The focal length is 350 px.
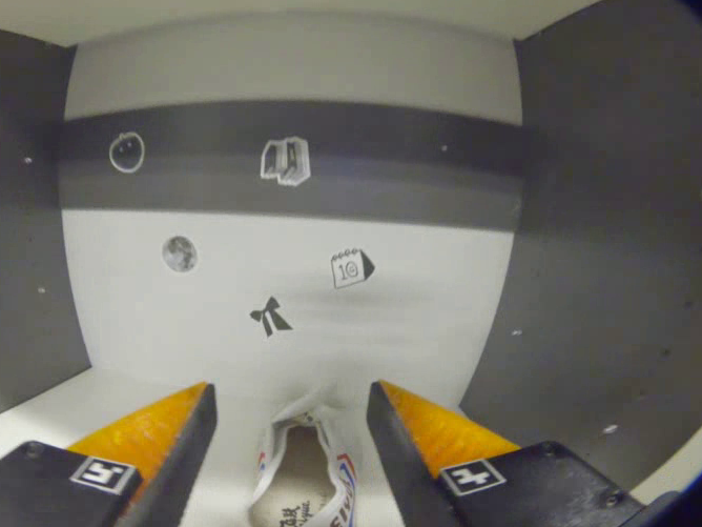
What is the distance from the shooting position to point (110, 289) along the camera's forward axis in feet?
1.028

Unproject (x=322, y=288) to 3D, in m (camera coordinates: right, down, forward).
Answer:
(-0.028, 0.028, 0.328)

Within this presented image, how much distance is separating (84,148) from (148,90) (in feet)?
0.342

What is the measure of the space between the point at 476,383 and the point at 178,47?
0.527 m

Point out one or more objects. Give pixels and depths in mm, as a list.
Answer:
- back panel (288,295): 328 mm

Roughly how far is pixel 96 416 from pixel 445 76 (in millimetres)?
538

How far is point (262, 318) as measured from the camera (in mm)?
334

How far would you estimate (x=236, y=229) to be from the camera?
306 millimetres

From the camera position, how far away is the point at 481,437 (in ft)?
0.327

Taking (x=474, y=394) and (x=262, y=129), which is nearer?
(x=262, y=129)

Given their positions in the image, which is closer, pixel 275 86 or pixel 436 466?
pixel 436 466

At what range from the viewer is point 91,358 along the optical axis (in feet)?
1.118

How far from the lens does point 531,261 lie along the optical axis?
0.282 metres

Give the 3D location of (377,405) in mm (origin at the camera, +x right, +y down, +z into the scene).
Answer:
(15, 74, 145)

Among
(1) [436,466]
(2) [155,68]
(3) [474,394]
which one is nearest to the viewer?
(1) [436,466]

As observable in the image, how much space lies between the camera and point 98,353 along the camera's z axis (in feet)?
1.111

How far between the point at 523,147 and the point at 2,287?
53.9 centimetres

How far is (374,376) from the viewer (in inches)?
14.22
